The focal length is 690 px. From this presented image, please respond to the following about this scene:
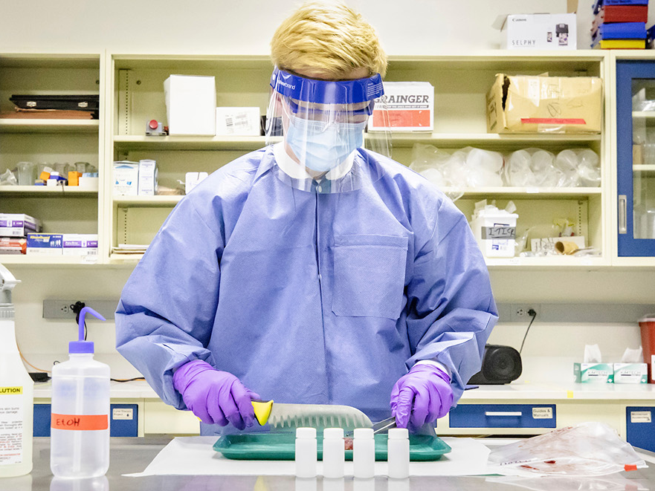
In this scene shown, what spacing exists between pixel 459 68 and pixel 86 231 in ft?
6.11

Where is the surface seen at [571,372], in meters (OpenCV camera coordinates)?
(1.11, 0.58, 3.13)

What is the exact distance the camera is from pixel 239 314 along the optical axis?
135 centimetres

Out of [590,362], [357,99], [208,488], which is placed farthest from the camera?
[590,362]

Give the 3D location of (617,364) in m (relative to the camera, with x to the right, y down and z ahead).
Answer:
(1.23, 0.50, 2.91)

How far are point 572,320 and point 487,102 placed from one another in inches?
42.4

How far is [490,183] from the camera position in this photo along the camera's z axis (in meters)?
3.00

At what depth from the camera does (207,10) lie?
3266mm

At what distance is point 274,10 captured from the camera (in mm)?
3277

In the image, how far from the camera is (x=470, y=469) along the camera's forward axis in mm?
940

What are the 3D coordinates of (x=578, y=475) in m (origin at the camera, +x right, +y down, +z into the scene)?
(0.33, 0.30, 0.90)

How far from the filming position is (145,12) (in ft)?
10.7

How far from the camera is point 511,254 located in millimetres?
2883

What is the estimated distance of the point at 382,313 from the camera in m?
1.37

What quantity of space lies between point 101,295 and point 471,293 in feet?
7.28

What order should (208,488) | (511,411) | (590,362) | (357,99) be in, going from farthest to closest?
(590,362) → (511,411) → (357,99) → (208,488)

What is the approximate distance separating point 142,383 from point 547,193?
74.0 inches

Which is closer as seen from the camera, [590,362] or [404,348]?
[404,348]

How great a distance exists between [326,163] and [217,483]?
2.34 feet

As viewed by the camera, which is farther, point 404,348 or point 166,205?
point 166,205

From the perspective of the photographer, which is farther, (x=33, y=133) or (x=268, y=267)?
(x=33, y=133)

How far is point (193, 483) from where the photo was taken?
0.85 m

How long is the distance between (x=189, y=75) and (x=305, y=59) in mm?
2054
